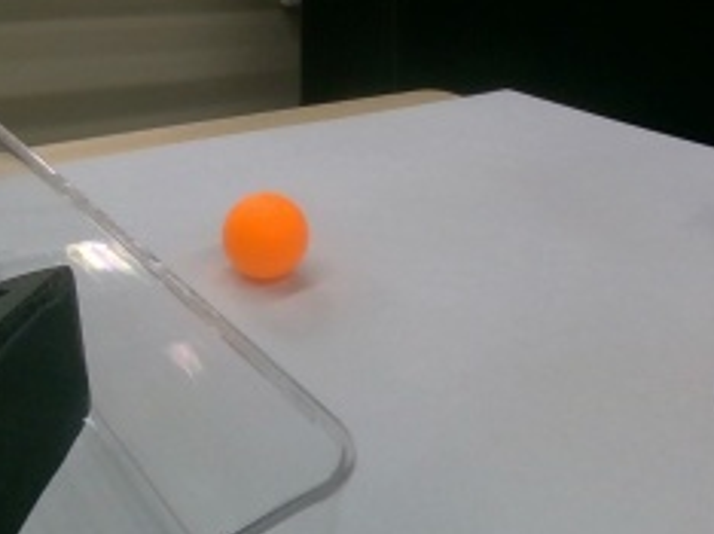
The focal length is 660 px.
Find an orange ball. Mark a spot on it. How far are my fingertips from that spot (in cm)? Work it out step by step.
Where the fingertips would meet: pixel (396, 285), depth ≈ 11.2 cm
Orange ball: pixel (266, 224), depth ≈ 29.1 cm
Ahead = object depth - fingertip depth = 29.1 - 11.2 = 17.9 cm
Right of the fingertips ≈ -4.0 cm
Down from the fingertips ≈ -1.6 cm
Straight-line distance = √(ahead² + right² + down²) = √(17.9² + (-4.0)² + (-1.6)²) = 18.4 cm
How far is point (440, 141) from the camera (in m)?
0.53
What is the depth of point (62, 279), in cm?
7.9
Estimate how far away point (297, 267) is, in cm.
32.1
